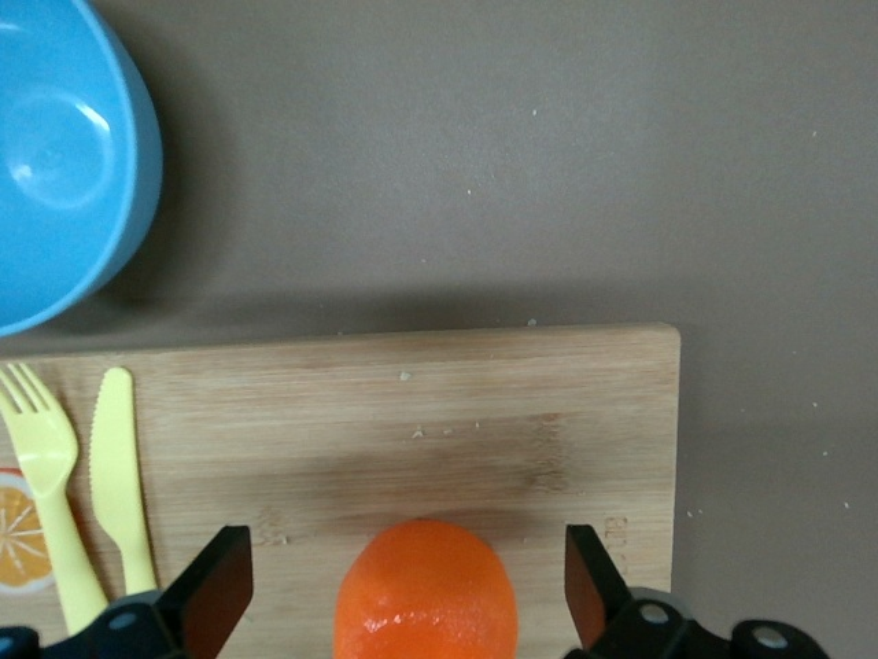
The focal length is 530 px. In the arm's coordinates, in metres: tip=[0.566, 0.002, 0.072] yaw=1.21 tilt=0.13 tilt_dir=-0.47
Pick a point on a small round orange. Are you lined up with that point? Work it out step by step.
Small round orange: pixel (427, 589)
Spot straight below the gripper: (421, 447)
Gap right in the picture: about 0.004 m
Gap up in the picture: about -0.033 m
Picture right, in the arm's axes = (cos(yaw), sin(yaw)) = (cos(1.21), sin(1.21)) = (0.353, 0.936)
Picture up, in the arm's axes = (-sin(yaw), cos(yaw)) = (-0.936, 0.353)
Move = gap right * picture right + gap up * picture up = 0.004 * (0.353, 0.936) + (-0.033) * (-0.936, 0.353) = (0.032, -0.008) m
New position = tip + move = (0.566, 0.002) + (0.032, -0.008) = (0.598, -0.006) m
Distance to move = sqrt(0.032^2 + (-0.008)^2) = 0.033 m
Lined up (within 0.02 m)? 0.033 >= 0.02, so no
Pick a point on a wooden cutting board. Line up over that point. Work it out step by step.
Wooden cutting board: pixel (413, 427)
Spot straight below the gripper: (421, 447)
Gap right in the picture: about -0.003 m
Gap up in the picture: about 0.010 m
Picture right, in the arm's axes = (cos(yaw), sin(yaw)) = (cos(1.21), sin(1.21)) = (0.353, 0.936)
Picture up, in the arm's axes = (-sin(yaw), cos(yaw)) = (-0.936, 0.353)
Move = gap right * picture right + gap up * picture up = -0.003 * (0.353, 0.936) + 0.010 * (-0.936, 0.353) = (-0.010, 0.001) m
New position = tip + move = (0.566, 0.002) + (-0.010, 0.001) = (0.556, 0.003) m
Distance to move = sqrt((-0.010)^2 + 0.001^2) = 0.010 m
Lined up before moving (within 0.02 m)? 0.010 < 0.02, so yes
